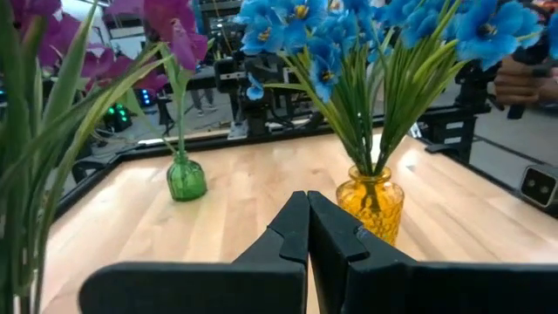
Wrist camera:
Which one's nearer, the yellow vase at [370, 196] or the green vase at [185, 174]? In the depth comparison of the yellow vase at [370, 196] and the green vase at [185, 174], the closer one is the yellow vase.
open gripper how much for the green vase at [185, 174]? Side to side, the width of the green vase at [185, 174] is about 61 mm.
